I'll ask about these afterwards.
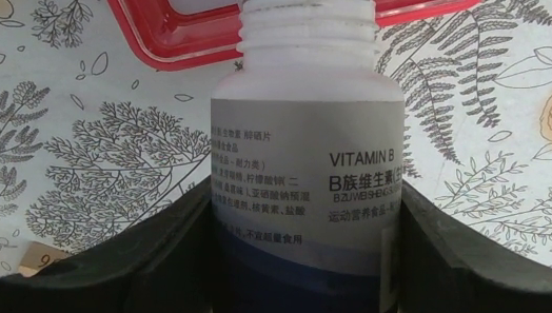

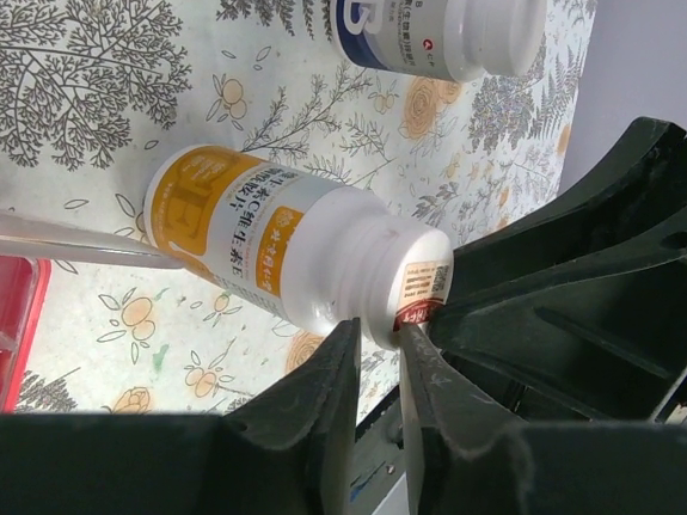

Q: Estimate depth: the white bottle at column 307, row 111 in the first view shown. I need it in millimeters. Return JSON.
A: {"estimate_mm": 95}
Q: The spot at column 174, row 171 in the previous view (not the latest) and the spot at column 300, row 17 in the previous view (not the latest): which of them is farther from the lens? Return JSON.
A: {"estimate": "spot at column 174, row 171 in the previous view (not the latest)"}
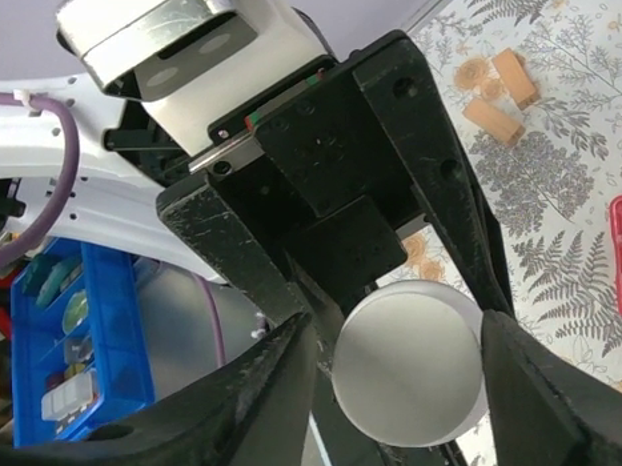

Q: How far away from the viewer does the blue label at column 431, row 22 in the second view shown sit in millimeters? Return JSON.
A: {"estimate_mm": 207}
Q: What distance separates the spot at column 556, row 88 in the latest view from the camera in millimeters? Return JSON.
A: {"estimate_mm": 579}
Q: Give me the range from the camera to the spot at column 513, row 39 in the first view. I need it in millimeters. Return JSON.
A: {"estimate_mm": 152}
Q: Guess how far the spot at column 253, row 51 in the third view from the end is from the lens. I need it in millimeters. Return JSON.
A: {"estimate_mm": 106}
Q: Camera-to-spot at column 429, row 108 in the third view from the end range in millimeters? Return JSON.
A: {"estimate_mm": 173}
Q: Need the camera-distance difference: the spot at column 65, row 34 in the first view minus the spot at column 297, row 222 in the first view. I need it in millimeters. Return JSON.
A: {"estimate_mm": 64}
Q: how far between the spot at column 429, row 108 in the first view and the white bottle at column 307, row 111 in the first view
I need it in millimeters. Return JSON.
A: {"estimate_mm": 95}
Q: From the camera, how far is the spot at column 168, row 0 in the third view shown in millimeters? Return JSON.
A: {"estimate_mm": 151}
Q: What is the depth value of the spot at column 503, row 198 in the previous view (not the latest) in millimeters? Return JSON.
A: {"estimate_mm": 508}
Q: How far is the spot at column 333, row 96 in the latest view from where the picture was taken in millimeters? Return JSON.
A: {"estimate_mm": 191}
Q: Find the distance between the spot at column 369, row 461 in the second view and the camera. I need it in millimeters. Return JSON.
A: {"estimate_mm": 438}
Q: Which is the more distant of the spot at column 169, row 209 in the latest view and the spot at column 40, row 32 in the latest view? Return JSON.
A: {"estimate": "spot at column 40, row 32 in the latest view"}
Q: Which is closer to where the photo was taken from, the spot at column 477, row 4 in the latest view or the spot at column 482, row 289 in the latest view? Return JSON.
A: {"estimate": "spot at column 482, row 289 in the latest view"}
